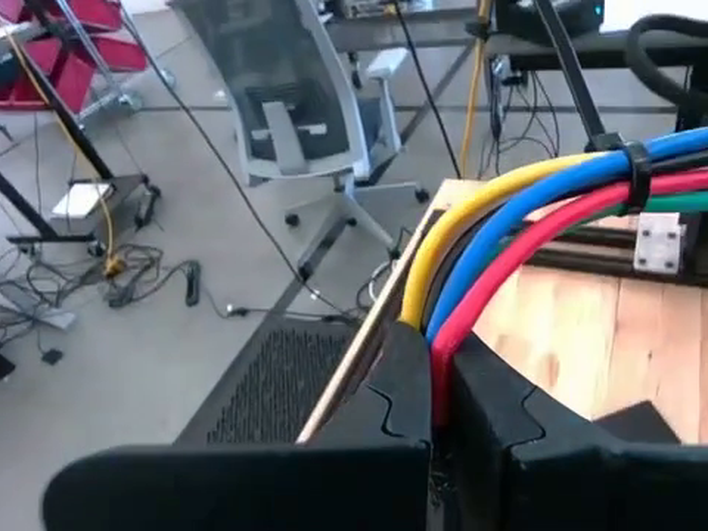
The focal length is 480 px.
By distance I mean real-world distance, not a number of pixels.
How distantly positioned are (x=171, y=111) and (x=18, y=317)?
2.211 m

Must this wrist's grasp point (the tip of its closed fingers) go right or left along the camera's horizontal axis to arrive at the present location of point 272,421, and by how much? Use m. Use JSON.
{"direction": "left", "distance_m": 0.172}

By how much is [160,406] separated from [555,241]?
5.236ft

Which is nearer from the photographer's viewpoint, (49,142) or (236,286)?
(236,286)

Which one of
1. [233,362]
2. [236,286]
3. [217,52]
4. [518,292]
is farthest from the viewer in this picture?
[236,286]

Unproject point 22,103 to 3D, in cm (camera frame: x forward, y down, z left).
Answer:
(357.7, -114.1, 232.8)

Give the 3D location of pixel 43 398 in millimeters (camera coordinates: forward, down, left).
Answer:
(1982, 529, 1222)

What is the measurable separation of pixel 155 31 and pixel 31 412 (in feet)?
12.080

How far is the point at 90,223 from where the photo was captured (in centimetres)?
270.3

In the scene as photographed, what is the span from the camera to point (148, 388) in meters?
1.871

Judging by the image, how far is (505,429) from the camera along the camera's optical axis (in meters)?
0.062

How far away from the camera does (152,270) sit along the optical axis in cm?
245.7

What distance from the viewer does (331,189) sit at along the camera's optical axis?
2586 mm

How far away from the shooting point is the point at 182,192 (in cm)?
298.5

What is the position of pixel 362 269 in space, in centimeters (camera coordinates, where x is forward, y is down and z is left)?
(209.5, 1.7, -4.1)

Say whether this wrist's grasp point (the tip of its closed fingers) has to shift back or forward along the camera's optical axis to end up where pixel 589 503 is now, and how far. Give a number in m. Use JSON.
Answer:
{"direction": "back", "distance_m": 0.068}

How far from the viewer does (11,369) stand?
2151mm

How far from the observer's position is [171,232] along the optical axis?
8.789 feet

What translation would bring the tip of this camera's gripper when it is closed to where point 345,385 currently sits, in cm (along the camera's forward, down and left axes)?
(49.2, 13.0, 2.9)

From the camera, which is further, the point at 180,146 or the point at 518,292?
the point at 180,146

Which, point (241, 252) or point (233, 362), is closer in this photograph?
point (233, 362)

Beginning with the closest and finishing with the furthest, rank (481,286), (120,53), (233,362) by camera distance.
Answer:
(481,286), (233,362), (120,53)

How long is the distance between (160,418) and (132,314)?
65.9 cm

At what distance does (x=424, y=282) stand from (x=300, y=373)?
91.1 centimetres

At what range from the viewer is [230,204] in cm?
273.7

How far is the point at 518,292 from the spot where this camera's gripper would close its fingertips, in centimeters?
56.2

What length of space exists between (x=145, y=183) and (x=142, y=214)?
0.793 ft
